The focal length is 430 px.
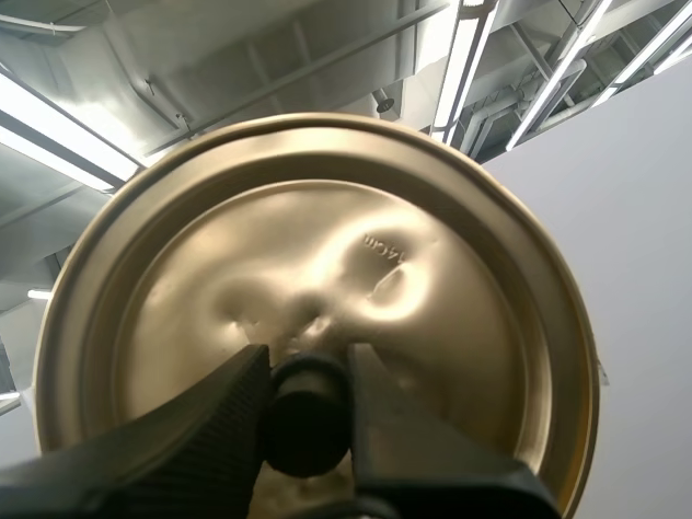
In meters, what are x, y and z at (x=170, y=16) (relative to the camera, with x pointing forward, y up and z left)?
(1.600, 0.919, 0.665)

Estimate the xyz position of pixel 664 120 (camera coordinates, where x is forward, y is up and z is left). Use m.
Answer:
(0.523, 0.176, -0.403)

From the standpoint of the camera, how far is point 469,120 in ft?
11.345

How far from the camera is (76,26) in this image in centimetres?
153.0

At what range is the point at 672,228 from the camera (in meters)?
0.474

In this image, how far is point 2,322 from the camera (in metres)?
2.967

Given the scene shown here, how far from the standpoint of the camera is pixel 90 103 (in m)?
1.823

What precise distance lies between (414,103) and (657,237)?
2.697 m

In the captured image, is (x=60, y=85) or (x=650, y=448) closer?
(x=650, y=448)

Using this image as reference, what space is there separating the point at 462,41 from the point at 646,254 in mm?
729

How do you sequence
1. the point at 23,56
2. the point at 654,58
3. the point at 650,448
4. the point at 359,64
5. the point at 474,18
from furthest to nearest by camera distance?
the point at 654,58 > the point at 359,64 > the point at 23,56 > the point at 474,18 > the point at 650,448

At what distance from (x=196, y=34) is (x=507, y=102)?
8.397 ft

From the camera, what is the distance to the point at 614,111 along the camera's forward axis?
0.551 m

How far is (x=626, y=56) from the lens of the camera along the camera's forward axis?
3.256 m

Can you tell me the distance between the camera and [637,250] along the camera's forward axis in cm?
48.1

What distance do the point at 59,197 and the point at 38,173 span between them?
0.692ft

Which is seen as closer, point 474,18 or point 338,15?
point 474,18

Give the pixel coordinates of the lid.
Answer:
(325, 238)
